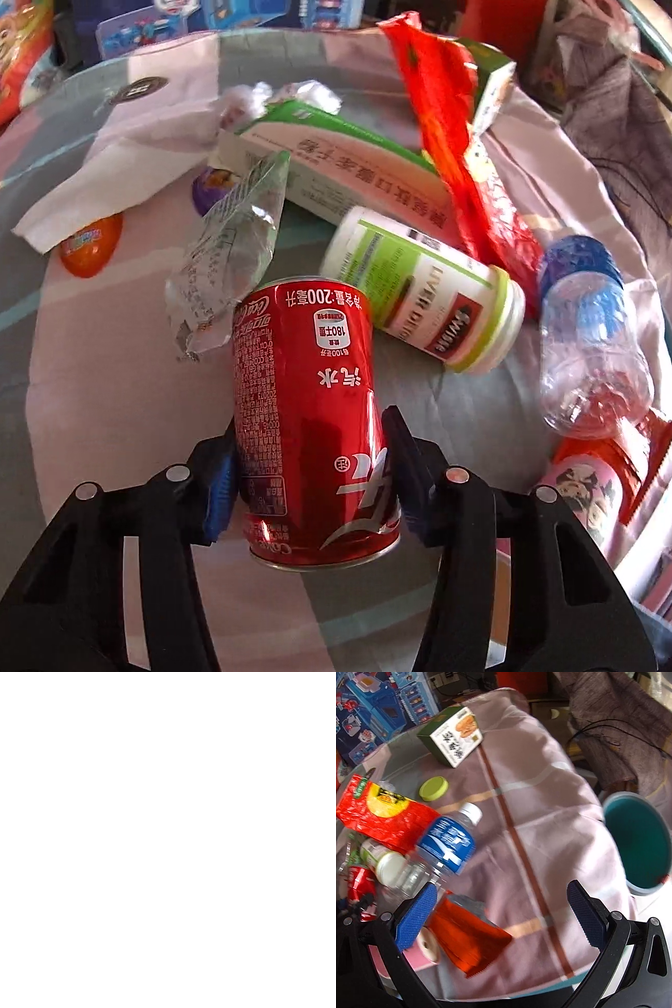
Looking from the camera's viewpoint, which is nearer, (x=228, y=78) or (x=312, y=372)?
(x=312, y=372)

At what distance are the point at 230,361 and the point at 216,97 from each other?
29.1 cm

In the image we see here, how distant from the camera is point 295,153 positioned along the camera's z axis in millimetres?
142

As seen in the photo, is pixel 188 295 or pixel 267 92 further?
pixel 267 92

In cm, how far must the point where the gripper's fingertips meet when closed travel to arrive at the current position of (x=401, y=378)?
5.1

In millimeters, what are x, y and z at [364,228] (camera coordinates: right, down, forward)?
(12, -45, 128)

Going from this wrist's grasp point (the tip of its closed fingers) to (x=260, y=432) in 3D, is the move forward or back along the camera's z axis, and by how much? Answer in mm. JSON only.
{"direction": "back", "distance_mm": 38}

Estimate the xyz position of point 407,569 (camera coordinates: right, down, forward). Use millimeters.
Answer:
(36, 110, 118)

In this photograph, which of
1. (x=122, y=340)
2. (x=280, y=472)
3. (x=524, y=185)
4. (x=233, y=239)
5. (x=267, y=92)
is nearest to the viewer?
(x=280, y=472)

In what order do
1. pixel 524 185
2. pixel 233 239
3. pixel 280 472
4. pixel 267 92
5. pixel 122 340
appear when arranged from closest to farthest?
pixel 280 472 → pixel 233 239 → pixel 122 340 → pixel 267 92 → pixel 524 185

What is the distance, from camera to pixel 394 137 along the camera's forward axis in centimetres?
24.7

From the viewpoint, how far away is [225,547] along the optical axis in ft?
0.364

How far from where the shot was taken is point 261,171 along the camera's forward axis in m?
0.112

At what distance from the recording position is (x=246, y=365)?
10.0 centimetres

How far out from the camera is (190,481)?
0.233ft

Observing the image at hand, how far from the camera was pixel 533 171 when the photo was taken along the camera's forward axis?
27.0 centimetres

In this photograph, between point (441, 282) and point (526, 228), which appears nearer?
point (441, 282)

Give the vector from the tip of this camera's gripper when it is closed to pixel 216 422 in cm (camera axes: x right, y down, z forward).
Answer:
(-4.4, 0.4, 0.3)

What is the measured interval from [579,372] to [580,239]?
0.094 meters

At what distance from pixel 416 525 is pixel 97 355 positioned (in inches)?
6.51

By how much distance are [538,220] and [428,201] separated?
6.32 inches

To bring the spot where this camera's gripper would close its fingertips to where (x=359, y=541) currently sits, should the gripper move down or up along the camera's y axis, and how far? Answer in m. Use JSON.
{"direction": "down", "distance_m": 0.026}

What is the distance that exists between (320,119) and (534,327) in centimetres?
19.1

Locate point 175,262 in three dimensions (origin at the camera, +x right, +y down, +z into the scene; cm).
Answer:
(-9.1, -4.2, 16.2)

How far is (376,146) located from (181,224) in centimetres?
12.9

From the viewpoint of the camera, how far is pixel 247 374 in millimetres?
99

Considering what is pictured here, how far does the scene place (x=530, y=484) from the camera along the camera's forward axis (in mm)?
143
